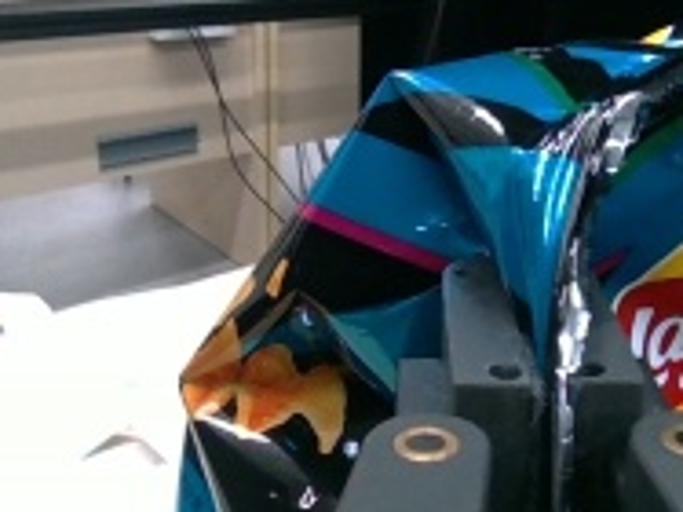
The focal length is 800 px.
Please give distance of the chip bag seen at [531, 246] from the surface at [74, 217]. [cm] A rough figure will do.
About 223 centimeters.
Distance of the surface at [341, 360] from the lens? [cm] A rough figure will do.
Its depth is about 15 centimeters.
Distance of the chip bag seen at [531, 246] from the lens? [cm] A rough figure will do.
Somewhere near 9 centimeters.
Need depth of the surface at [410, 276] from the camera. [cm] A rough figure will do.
Somewhere near 14 centimeters.
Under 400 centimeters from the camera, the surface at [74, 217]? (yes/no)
Yes
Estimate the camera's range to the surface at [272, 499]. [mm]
145 millimeters or so.
